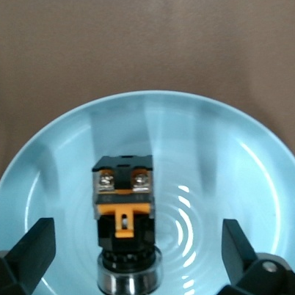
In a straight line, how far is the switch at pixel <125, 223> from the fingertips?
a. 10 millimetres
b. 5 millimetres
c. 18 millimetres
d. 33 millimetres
d. 33 millimetres
